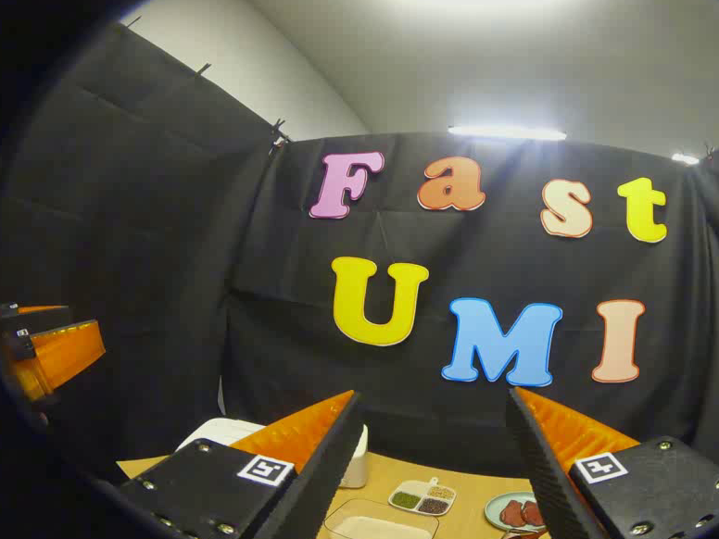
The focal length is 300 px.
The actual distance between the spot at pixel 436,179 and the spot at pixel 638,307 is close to 85.1 cm.
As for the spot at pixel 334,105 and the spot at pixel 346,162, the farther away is the spot at pixel 334,105.
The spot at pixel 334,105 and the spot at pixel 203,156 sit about 222.6 cm from each other.
